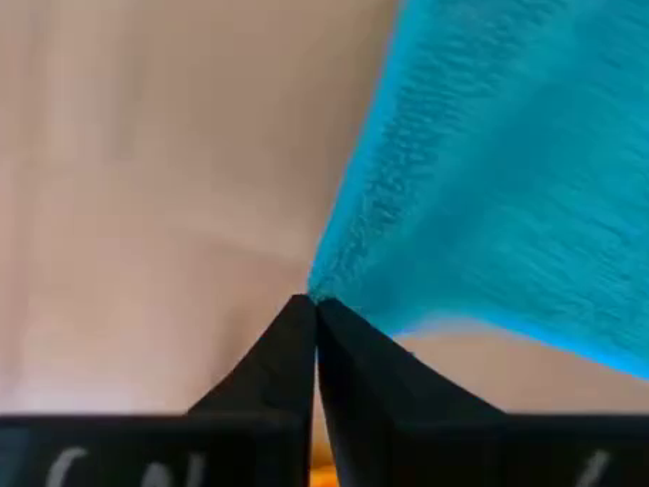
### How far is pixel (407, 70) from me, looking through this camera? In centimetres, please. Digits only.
11.8

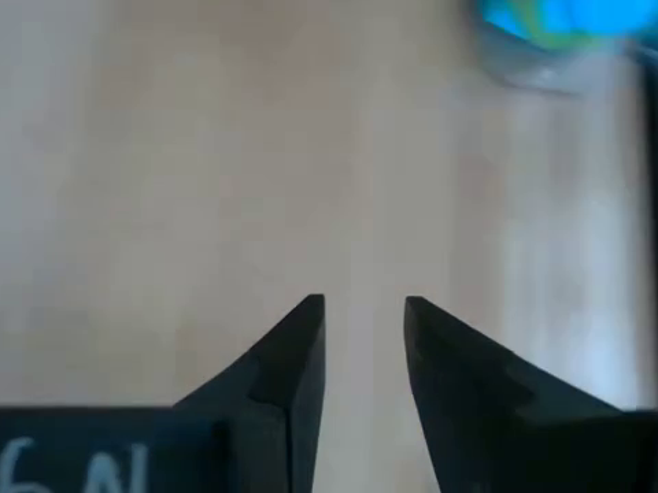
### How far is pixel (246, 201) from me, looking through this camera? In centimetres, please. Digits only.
18.7

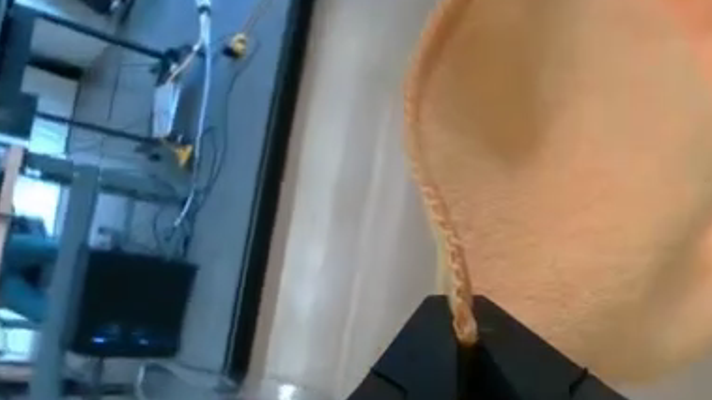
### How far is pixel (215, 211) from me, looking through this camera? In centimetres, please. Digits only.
297.4

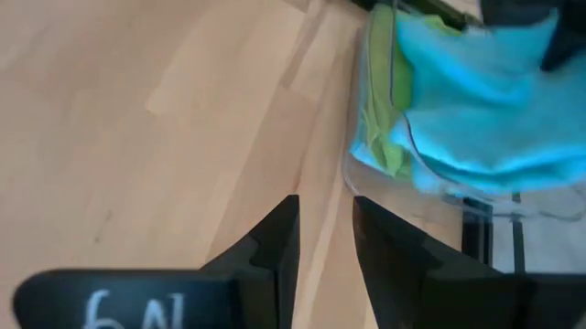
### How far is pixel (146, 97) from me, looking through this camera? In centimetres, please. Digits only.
24.3

